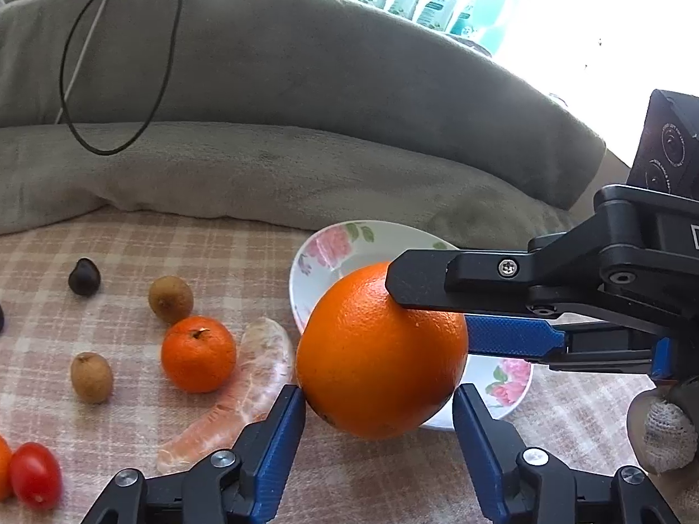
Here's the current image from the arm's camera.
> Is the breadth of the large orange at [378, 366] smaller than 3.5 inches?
yes
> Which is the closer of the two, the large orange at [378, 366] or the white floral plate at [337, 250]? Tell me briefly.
The large orange is closest.
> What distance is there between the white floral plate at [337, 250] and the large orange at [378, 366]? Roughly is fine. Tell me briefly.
About 6 inches apart.
